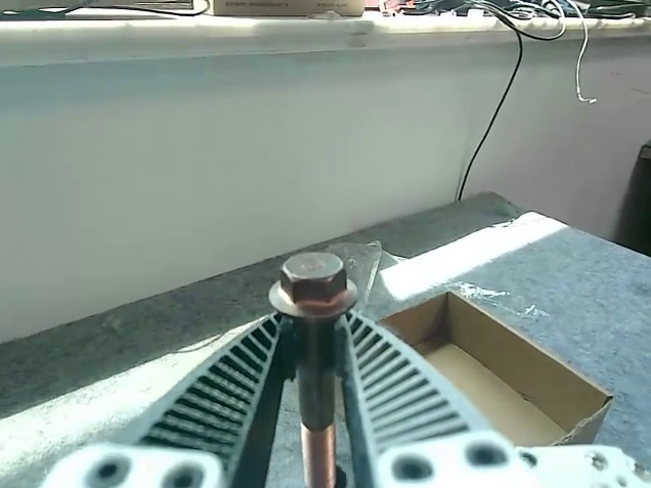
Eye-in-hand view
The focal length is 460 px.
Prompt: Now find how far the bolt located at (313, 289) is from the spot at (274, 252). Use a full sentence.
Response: The segment joining the spot at (274, 252) and the bolt located at (313, 289) has a length of 47.8 centimeters.

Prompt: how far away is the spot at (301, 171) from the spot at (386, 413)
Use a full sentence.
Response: The distance separating the spot at (386, 413) and the spot at (301, 171) is roughly 48.4 centimeters.

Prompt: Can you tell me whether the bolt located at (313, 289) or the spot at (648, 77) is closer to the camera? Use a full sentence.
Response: Comparing how far the bolt located at (313, 289) and the spot at (648, 77) are from the camera, the nearer is the bolt located at (313, 289).

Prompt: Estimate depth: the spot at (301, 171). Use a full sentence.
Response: The z-distance from the camera to the spot at (301, 171) is 55.6 centimeters.

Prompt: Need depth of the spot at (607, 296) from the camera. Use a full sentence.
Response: From the lens, the spot at (607, 296) is about 51.4 centimeters away.

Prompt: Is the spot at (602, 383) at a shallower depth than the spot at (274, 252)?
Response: Yep.

